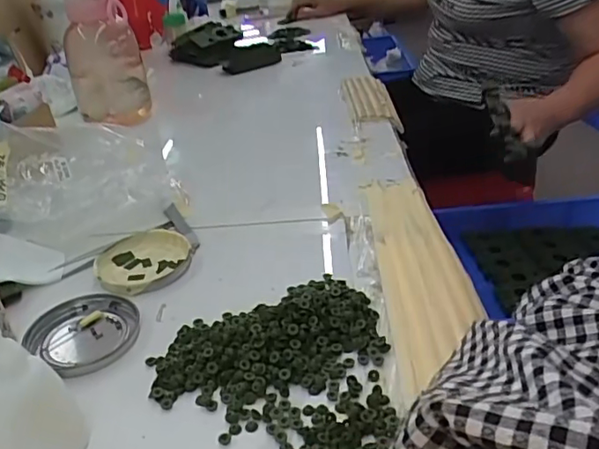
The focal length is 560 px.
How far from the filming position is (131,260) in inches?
19.02

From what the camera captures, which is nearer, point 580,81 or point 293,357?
point 293,357

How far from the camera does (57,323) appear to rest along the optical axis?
40.9 centimetres

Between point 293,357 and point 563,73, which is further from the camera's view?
point 563,73

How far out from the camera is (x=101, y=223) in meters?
0.523

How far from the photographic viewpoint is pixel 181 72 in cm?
124.5

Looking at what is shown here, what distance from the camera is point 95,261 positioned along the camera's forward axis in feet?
1.514

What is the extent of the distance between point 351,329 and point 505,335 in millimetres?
125

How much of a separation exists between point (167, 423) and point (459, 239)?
3.016ft

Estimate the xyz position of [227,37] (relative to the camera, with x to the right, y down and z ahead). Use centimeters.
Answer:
(-14.3, -37.0, 110.8)

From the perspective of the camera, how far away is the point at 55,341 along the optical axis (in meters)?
0.392

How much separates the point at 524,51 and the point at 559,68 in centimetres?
7.4

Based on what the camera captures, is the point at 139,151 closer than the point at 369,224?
No

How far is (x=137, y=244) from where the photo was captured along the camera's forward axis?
49.4cm

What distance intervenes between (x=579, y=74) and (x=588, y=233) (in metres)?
0.332

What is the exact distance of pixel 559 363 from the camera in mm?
232

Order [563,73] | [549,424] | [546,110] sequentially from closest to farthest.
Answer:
[549,424] < [546,110] < [563,73]

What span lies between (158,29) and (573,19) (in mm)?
867

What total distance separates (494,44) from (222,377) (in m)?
1.057

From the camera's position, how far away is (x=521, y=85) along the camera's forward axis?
3.794 feet

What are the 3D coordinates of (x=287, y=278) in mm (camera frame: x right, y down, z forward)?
(-11, 48, 503)

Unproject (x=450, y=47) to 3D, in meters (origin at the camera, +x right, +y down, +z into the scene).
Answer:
(0.332, -0.390, 1.267)

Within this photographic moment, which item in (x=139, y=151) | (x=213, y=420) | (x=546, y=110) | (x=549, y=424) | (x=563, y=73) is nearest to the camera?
(x=549, y=424)
